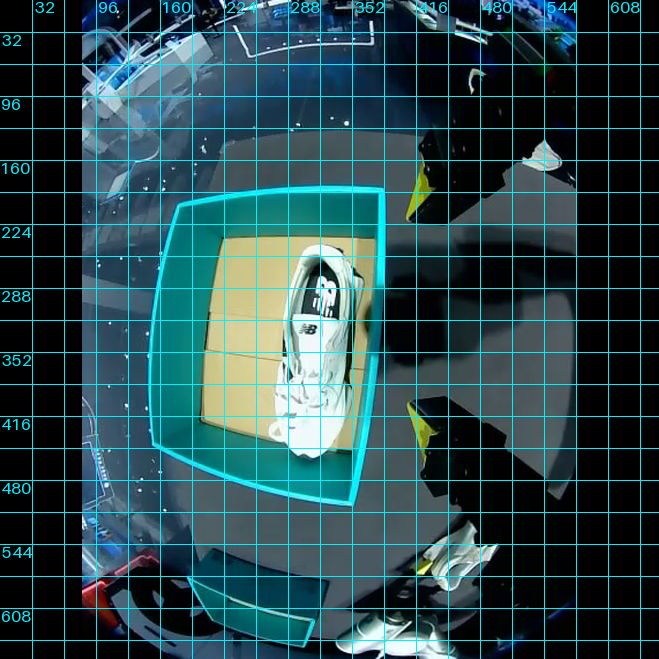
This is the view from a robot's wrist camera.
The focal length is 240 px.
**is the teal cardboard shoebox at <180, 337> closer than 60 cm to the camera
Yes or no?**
yes

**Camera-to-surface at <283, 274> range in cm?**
about 39.3 cm

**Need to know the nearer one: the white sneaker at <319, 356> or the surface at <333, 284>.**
the white sneaker at <319, 356>

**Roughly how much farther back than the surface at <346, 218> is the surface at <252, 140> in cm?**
about 11.2 cm

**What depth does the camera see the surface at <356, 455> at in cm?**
about 27.0 cm

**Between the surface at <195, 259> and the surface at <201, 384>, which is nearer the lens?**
the surface at <195, 259>

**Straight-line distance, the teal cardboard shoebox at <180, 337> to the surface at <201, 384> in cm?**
about 10.8 cm

